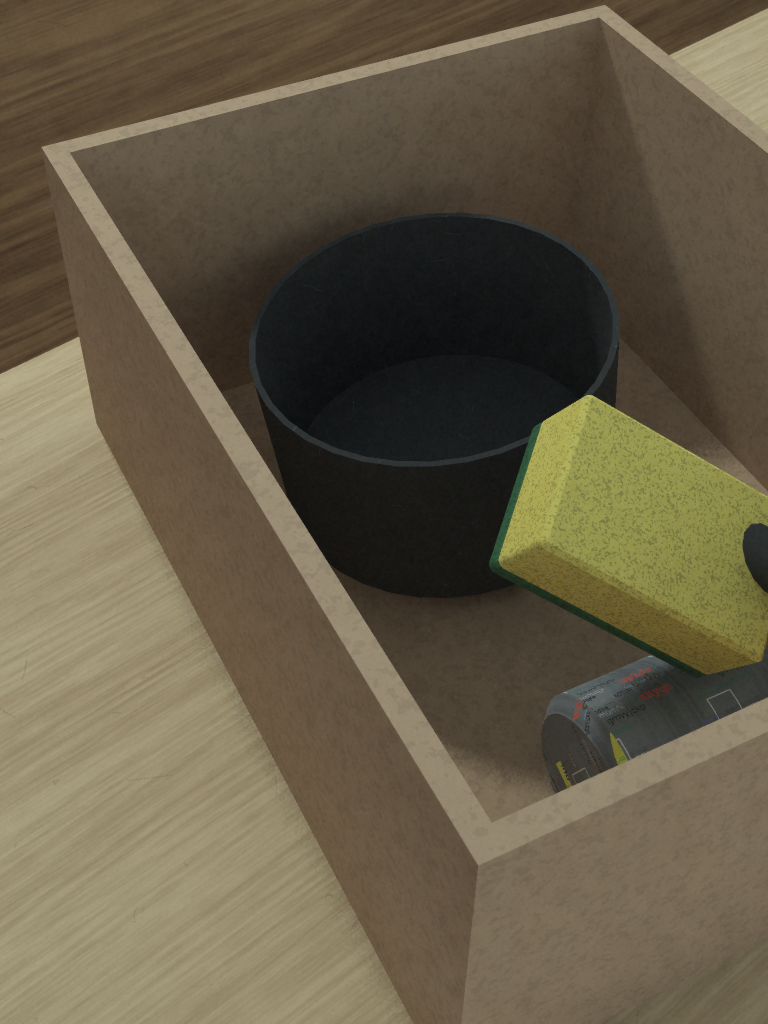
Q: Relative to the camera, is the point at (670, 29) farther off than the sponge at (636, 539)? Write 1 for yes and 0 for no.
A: 1
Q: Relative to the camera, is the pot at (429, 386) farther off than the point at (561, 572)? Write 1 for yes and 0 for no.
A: 1
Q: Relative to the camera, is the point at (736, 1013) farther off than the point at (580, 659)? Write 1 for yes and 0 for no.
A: 0
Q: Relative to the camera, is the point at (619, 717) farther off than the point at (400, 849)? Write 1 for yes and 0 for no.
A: 1
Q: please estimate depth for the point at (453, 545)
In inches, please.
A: 24.7
